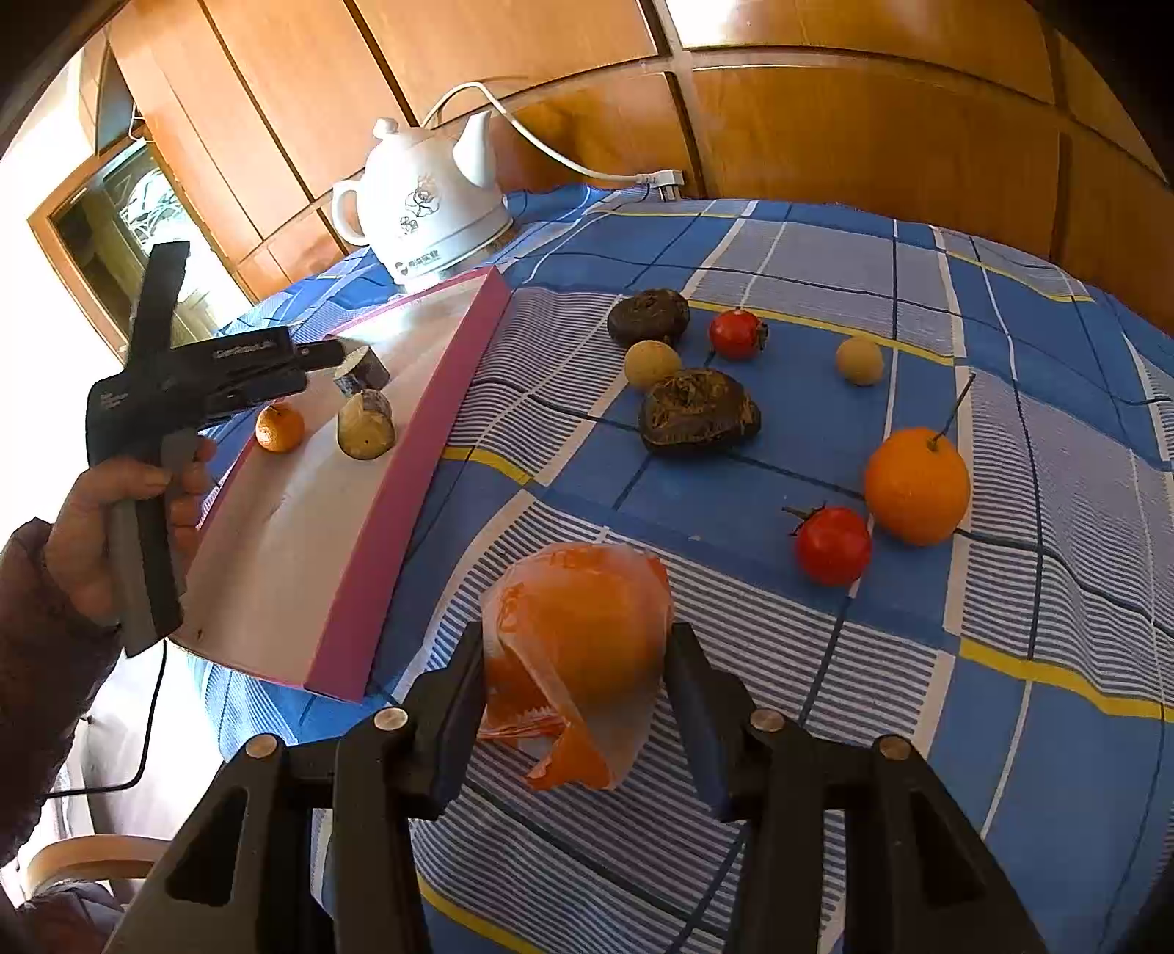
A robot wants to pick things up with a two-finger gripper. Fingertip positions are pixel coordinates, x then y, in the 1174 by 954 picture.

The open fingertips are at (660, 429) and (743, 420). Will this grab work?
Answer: No

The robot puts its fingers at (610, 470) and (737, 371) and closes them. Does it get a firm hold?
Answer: Yes

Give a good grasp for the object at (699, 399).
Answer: [[617, 434], [787, 417]]

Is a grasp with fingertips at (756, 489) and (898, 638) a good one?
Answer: Yes

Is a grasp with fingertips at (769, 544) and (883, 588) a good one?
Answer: Yes

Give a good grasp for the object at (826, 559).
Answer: [[768, 531], [892, 583]]

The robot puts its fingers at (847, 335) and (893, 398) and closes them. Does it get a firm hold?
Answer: Yes

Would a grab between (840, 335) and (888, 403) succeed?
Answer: Yes

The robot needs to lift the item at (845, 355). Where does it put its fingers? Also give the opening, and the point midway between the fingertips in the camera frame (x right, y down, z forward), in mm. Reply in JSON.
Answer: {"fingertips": [[815, 356], [903, 379]], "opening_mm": 46, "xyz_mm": [135, -69, 178]}

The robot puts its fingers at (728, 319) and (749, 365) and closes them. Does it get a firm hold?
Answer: Yes

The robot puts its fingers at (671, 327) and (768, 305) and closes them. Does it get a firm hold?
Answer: No

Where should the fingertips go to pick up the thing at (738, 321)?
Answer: [[692, 349], [781, 332]]

